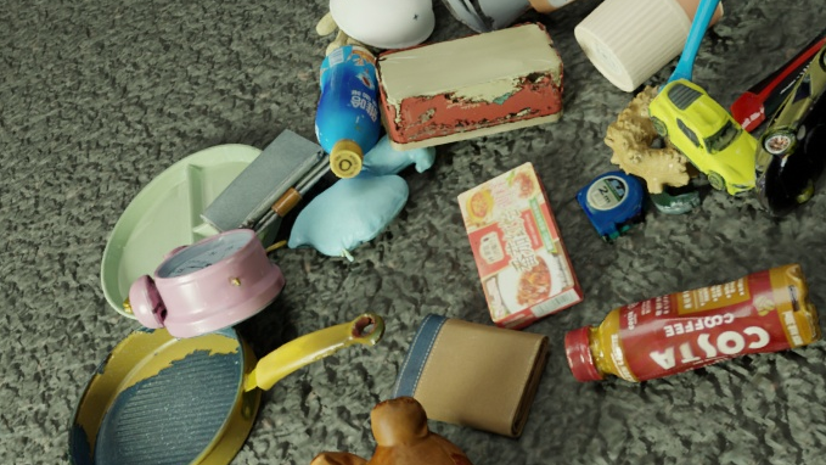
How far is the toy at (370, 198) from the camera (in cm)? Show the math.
Opposite edges: (321, 254), (431, 147)
Physical size ≈ 14.8 cm
Size in pixels = sqrt((431 - 321)^2 + (254 - 147)^2) = 153 px
Focal length ≈ 1120 px
Distance = focal length * physical size / size in pixels = 1120 * 14.8 / 153 = 108.3 cm
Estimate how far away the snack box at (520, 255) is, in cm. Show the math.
Opposite edges: (487, 180), (539, 319)
Physical size ≈ 12.7 cm
Size in pixels = sqrt((539 - 487)^2 + (319 - 180)^2) = 148 px
Distance = focal length * physical size / size in pixels = 1120 * 12.7 / 148 = 96.1 cm
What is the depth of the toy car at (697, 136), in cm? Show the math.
Opposite edges: (658, 92), (756, 185)
Physical size ≈ 10.5 cm
Size in pixels = sqrt((756 - 658)^2 + (185 - 92)^2) = 135 px
Distance = focal length * physical size / size in pixels = 1120 * 10.5 / 135 = 87.1 cm
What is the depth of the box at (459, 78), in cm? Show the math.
Opposite edges: (380, 106), (562, 68)
Physical size ≈ 17.5 cm
Size in pixels = sqrt((562 - 380)^2 + (106 - 68)^2) = 186 px
Distance = focal length * physical size / size in pixels = 1120 * 17.5 / 186 = 105.4 cm
